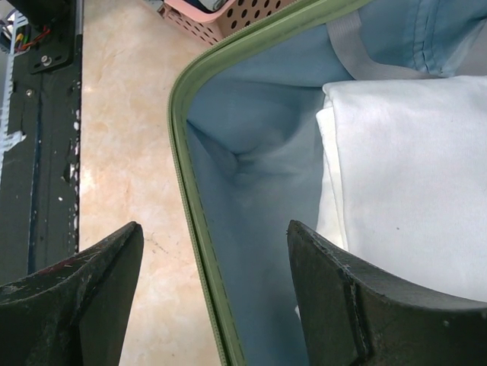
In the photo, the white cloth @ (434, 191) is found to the right of the gripper.
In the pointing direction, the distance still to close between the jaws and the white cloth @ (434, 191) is 0.044 m.
